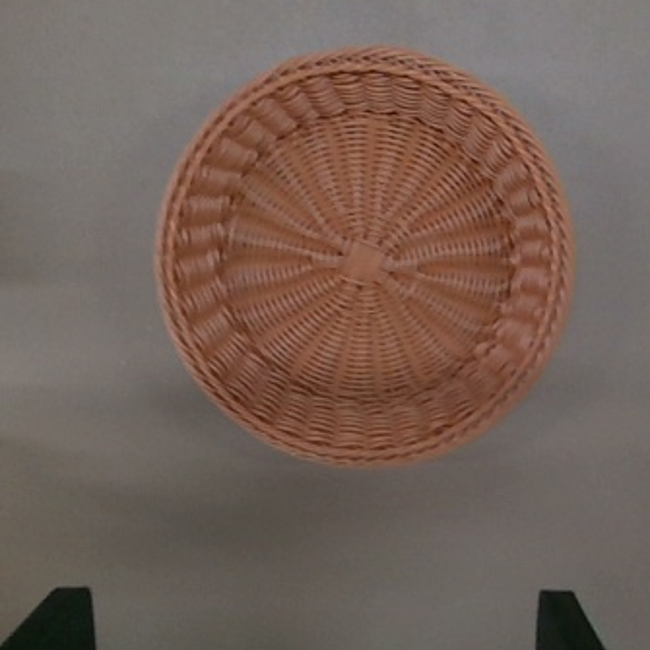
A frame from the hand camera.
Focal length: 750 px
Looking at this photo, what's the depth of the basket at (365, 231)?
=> 560 millimetres.
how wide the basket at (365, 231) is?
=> 287 millimetres.
